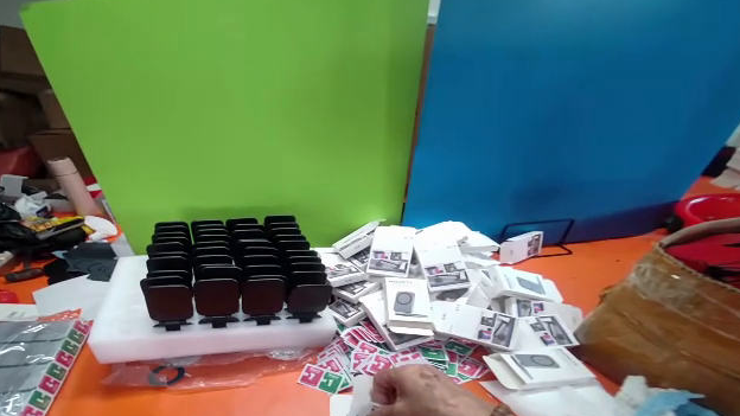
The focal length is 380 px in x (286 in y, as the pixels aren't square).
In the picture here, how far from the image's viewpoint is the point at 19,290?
660mm

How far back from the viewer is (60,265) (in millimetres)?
738

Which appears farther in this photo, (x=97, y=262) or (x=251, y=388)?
(x=97, y=262)

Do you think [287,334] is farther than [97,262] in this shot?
No

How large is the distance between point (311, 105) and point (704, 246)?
57.2 cm

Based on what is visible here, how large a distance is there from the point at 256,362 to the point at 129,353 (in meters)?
0.181

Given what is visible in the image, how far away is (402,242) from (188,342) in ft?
1.261

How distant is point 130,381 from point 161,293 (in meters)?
0.196

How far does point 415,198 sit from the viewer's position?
80.1 centimetres

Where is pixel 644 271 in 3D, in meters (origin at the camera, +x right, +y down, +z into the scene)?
(0.297, 0.102, 0.492)

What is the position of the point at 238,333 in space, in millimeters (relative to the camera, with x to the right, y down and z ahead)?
(-182, 233, 477)

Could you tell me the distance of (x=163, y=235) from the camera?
0.569 metres

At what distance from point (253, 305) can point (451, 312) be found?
286mm

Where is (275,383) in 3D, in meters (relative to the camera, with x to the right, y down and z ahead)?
(-0.125, 0.321, 0.461)

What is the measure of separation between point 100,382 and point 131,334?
12.1 cm

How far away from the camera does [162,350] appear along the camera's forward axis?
1.414ft

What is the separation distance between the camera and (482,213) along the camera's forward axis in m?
0.862

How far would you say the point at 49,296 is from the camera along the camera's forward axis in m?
0.632

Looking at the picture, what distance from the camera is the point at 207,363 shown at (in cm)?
47.4

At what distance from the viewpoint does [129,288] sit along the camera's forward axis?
51.9 cm
